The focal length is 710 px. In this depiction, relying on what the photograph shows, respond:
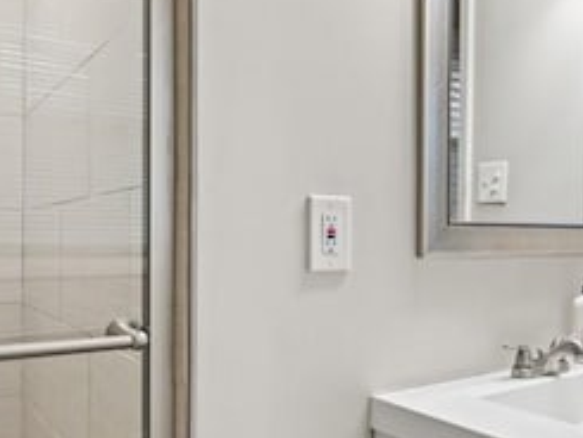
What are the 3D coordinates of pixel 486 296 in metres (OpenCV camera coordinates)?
(0.40, 0.16, 1.38)

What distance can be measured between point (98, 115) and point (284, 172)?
29 centimetres

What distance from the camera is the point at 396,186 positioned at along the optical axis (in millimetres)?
1270

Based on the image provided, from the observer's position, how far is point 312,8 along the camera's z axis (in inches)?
47.4

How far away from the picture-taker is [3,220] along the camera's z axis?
1.10 metres

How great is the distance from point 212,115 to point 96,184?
0.21 metres

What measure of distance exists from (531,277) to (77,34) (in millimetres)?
958

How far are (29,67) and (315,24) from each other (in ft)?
1.40

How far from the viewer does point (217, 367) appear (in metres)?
1.09

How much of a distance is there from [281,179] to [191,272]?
21cm

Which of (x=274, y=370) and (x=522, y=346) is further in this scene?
(x=522, y=346)

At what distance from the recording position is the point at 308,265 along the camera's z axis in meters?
1.17

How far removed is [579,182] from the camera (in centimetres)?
154

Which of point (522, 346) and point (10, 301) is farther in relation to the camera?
point (522, 346)

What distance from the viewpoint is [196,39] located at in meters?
1.11

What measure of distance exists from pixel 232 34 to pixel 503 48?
603mm

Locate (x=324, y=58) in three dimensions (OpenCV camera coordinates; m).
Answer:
(0.06, -0.27, 1.21)

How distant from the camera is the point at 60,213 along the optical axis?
116cm

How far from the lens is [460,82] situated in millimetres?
1358

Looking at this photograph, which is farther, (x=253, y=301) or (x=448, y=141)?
(x=448, y=141)

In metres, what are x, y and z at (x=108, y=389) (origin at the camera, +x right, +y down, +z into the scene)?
(-0.27, 0.26, 1.14)
